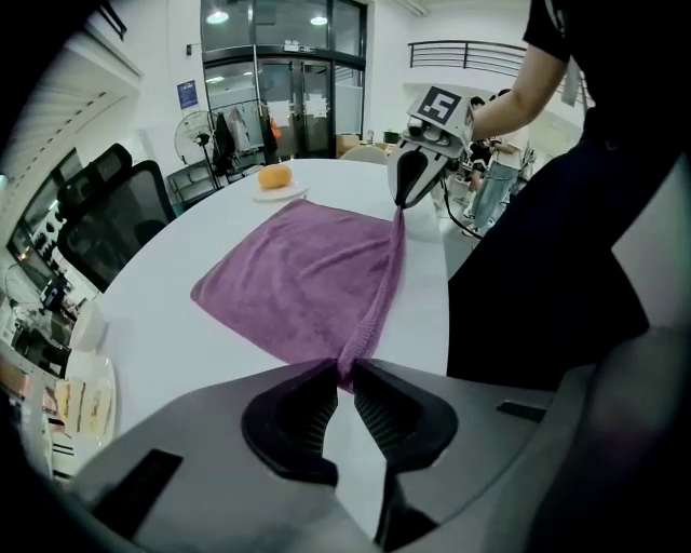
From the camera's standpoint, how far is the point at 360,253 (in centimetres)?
23.0

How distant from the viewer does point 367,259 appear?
22.2cm

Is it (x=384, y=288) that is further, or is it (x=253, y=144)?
(x=253, y=144)

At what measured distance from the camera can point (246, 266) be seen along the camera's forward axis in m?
0.210

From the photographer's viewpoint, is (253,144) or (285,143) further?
(285,143)

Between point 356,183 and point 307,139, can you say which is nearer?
point 356,183

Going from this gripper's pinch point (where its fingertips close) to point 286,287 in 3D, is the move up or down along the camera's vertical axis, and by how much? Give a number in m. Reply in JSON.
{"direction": "up", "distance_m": 0.039}

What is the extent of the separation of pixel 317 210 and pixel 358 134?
4.898 metres

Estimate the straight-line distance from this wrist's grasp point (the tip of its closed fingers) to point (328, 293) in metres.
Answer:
0.087

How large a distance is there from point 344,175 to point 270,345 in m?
0.528

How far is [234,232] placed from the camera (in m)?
0.268

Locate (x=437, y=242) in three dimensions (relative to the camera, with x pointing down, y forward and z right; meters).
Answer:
(-0.058, 0.259, 0.160)

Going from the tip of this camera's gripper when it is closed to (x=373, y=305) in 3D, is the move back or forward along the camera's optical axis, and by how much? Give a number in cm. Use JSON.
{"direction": "forward", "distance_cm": 6.5}

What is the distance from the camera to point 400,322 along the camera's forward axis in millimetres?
163

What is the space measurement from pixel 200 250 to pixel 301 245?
202 mm

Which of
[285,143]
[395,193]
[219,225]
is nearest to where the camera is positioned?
[395,193]

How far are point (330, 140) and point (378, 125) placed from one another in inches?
53.25

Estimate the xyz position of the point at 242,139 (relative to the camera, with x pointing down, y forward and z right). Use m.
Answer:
(-2.400, 2.071, -1.819)

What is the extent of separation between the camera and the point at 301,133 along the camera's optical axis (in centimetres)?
283.2

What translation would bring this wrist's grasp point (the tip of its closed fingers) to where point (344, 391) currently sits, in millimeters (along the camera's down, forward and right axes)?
(46, 12, -9)

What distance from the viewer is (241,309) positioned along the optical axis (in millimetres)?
167

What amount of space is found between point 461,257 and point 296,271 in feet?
5.646

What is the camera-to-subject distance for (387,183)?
1.469ft

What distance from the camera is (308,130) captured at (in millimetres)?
2860

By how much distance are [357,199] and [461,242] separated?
1775 millimetres

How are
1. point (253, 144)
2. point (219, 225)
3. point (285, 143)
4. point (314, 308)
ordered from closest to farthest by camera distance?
point (314, 308), point (219, 225), point (253, 144), point (285, 143)

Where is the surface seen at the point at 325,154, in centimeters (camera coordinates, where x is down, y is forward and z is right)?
(-302.3, 349.9, -50.4)
